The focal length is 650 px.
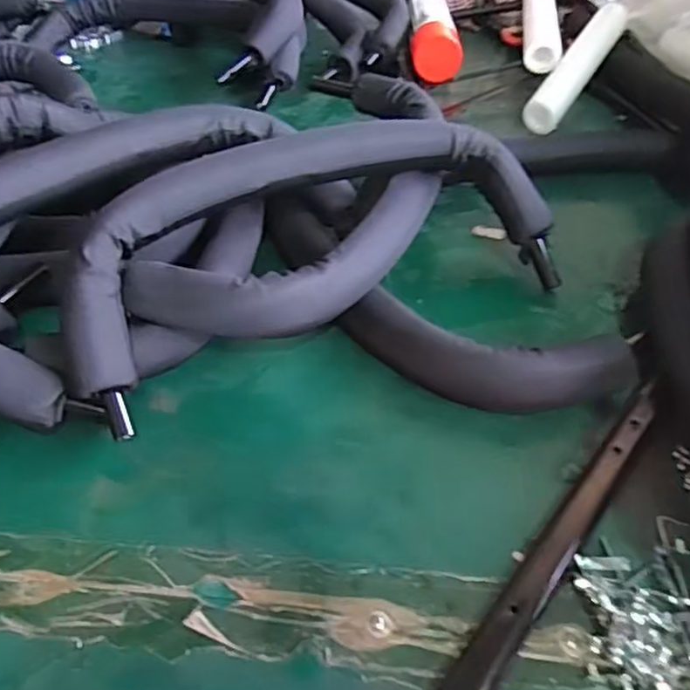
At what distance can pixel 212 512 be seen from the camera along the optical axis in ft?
1.416

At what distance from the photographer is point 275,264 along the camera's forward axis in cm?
63.6

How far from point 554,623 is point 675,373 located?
0.657ft

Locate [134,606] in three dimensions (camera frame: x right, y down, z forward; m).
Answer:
(-0.125, 0.156, 0.386)

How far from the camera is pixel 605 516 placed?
418 millimetres

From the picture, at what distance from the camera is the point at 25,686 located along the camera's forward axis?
353 millimetres

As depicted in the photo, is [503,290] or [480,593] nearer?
[480,593]

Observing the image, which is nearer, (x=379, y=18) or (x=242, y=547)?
(x=242, y=547)

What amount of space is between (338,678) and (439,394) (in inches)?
8.31

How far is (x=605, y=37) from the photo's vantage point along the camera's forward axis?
33.79 inches

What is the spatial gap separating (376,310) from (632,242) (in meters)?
0.293

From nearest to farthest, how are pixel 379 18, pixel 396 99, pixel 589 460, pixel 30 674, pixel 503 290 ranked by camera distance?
pixel 30 674 → pixel 589 460 → pixel 503 290 → pixel 396 99 → pixel 379 18

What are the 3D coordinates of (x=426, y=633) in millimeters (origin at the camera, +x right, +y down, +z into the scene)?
(47, 165, 371)

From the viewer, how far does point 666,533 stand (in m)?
0.405

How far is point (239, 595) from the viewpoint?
0.387 metres

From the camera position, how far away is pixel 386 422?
47.9 cm

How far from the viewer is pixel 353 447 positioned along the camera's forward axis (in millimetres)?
467

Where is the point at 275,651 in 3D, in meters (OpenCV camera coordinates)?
(-0.039, 0.171, 0.363)

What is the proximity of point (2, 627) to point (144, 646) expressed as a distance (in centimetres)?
8.9

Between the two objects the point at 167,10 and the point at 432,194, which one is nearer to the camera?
the point at 432,194

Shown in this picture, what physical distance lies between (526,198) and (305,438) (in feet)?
0.948

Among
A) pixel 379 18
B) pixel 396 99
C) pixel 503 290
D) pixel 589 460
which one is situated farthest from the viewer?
pixel 379 18

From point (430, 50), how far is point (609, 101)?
24.5 cm
